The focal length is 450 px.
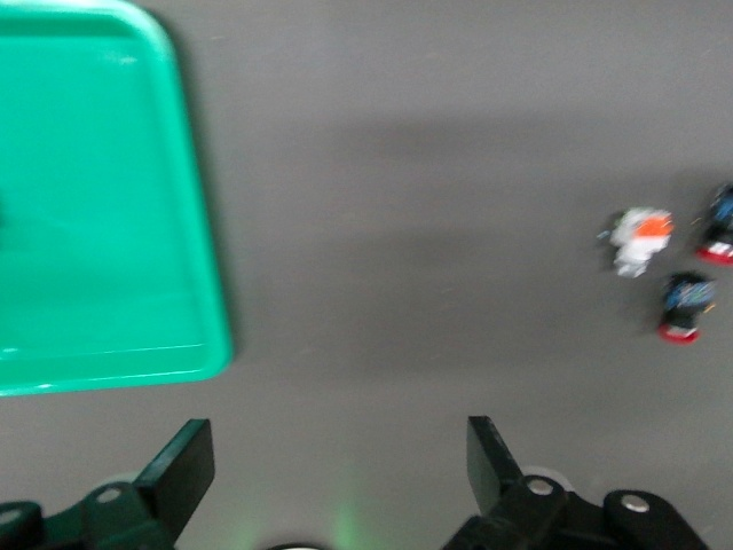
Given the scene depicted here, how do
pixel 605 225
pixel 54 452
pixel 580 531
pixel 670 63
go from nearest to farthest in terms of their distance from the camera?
pixel 580 531 < pixel 670 63 < pixel 605 225 < pixel 54 452

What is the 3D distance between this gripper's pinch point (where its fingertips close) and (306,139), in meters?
0.288

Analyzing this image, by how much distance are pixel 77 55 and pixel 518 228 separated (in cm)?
40.3

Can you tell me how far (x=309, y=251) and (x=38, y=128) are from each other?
9.50 inches

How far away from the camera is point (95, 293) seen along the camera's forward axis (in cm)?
42.5

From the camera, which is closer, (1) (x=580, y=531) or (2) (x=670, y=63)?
(1) (x=580, y=531)

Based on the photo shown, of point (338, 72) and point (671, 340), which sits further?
point (671, 340)

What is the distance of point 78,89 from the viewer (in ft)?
1.129

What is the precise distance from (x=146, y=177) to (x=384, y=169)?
20.7 centimetres

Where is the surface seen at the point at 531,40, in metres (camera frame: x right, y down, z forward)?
(0.134, -0.197, 0.363)

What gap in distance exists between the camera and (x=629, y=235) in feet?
1.414

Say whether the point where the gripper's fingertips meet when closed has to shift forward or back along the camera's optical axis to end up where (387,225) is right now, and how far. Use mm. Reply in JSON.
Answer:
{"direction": "forward", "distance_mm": 261}

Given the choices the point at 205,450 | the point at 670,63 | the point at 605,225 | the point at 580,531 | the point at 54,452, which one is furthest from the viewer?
the point at 54,452

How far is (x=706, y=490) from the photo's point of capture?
0.687 m

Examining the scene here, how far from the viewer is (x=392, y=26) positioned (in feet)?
1.142

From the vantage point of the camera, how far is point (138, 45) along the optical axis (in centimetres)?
33.2

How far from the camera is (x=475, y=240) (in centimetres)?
44.3

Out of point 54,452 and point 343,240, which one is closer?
point 343,240

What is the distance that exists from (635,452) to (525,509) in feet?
2.155

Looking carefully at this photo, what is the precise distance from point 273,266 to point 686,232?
43.1 centimetres

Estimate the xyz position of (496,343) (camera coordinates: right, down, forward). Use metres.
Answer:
(0.144, 0.072, 0.506)

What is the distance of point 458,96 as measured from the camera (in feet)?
1.239

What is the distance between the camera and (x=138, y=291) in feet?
1.406

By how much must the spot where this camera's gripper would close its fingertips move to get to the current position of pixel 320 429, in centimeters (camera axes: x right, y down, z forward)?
(-5.1, 12.0, 37.6)

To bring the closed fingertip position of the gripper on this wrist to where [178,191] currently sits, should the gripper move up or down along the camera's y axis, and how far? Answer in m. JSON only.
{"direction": "up", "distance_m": 0.135}

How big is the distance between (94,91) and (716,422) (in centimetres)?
82.4

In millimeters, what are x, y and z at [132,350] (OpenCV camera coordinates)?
(-246, 73, 457)
